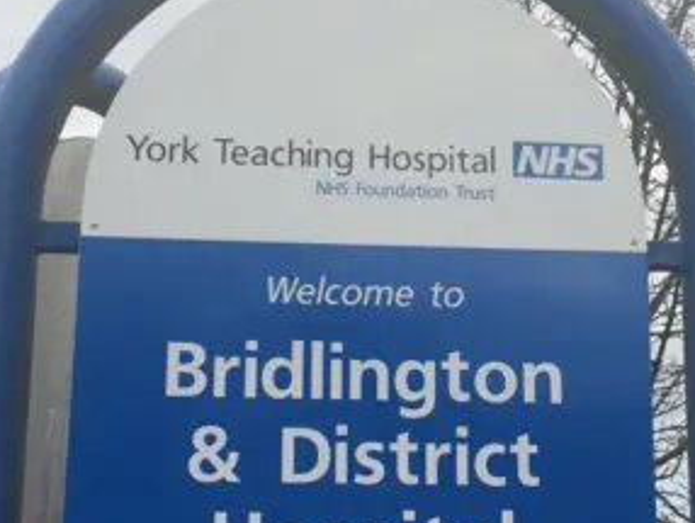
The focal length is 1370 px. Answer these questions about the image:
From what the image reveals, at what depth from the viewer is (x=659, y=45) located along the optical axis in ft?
8.45

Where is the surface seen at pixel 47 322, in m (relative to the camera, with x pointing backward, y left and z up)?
(-2.63, 0.57, -0.12)

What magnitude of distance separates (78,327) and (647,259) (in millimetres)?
1000

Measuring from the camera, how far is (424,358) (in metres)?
2.31

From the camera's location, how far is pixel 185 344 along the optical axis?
7.56ft

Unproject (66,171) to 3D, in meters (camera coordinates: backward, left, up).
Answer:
(-2.77, 0.56, 0.18)

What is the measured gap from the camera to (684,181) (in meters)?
2.51

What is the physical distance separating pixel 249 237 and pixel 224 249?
0.05 metres

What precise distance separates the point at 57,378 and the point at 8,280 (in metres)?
0.32

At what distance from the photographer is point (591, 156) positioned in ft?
8.08

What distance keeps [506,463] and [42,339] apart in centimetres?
94

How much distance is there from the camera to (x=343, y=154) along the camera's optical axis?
2.43 metres

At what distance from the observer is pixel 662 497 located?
3.92 m

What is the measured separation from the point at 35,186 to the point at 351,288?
58 centimetres

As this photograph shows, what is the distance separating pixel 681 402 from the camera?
13.1ft

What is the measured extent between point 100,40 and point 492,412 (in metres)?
0.97

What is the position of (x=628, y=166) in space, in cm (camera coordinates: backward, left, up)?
(-247, -51, 17)

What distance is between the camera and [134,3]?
253 centimetres
